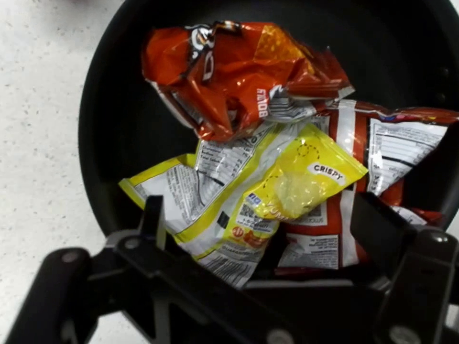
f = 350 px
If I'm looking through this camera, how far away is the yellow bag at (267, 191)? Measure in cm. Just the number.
25
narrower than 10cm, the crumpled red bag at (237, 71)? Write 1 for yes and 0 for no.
1
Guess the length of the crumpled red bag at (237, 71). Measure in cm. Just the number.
12
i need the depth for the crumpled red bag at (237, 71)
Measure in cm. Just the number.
21
